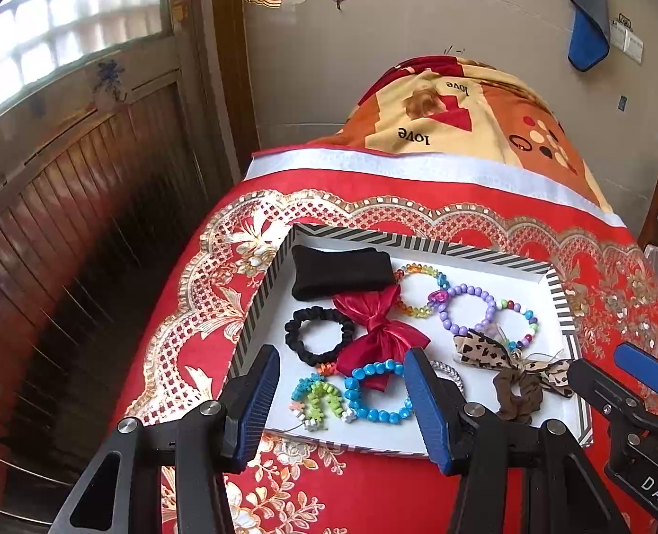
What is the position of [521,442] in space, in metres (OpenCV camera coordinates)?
(0.056, 0.050, 0.059)

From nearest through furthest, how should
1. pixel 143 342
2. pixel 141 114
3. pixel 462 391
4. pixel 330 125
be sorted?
pixel 462 391 < pixel 143 342 < pixel 141 114 < pixel 330 125

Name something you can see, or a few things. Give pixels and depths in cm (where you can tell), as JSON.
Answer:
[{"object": "red bow", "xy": [381, 328], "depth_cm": 25.4}, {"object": "black band", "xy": [339, 272]}, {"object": "blue bead bracelet", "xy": [377, 391]}, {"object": "tray", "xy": [562, 301], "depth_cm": 25.0}, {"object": "black scrunchie", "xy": [318, 335], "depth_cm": 27.4}]

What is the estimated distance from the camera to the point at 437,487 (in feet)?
0.559

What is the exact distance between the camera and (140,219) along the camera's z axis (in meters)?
0.408

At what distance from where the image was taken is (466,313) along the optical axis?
283 millimetres

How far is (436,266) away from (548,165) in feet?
1.033

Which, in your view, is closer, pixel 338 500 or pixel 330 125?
pixel 338 500

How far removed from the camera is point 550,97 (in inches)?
18.84

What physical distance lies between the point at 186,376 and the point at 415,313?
23.7 centimetres

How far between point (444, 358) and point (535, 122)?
21.34 inches

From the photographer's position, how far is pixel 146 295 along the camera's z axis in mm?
429

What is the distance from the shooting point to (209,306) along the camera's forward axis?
0.996ft

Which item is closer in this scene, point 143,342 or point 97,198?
point 143,342

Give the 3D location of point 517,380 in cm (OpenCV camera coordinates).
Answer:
(17.3, 10.2, 21.3)

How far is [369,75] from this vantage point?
1.872ft

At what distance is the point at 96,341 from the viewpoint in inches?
12.19

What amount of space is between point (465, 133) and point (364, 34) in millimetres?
347
